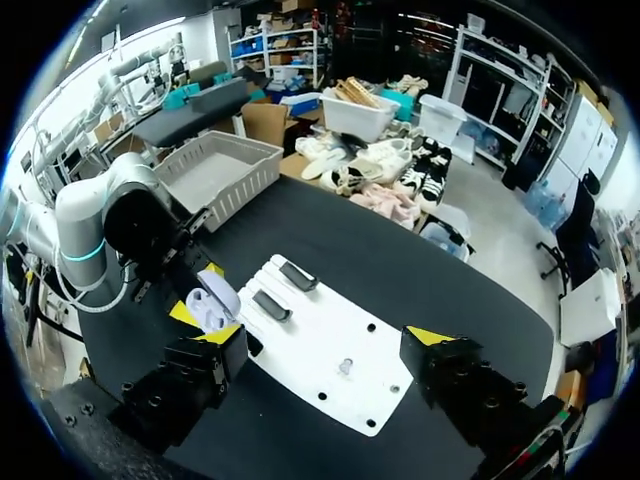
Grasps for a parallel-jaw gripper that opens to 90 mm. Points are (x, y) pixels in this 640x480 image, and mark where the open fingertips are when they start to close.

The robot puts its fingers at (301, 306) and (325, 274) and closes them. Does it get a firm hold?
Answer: Yes

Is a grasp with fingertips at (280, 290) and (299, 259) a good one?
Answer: Yes

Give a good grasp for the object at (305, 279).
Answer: [[290, 291], [307, 271]]

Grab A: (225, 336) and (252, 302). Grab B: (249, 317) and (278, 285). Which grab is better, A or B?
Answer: B

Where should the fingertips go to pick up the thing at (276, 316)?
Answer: [[265, 320], [283, 299]]

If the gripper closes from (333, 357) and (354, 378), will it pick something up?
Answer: Yes

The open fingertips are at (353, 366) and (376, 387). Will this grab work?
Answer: No

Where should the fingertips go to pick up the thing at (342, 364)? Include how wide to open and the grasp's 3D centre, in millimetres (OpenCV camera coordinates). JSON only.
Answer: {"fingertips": [[326, 356], [359, 380]], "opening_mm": 56, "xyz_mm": [25, 158, 250]}

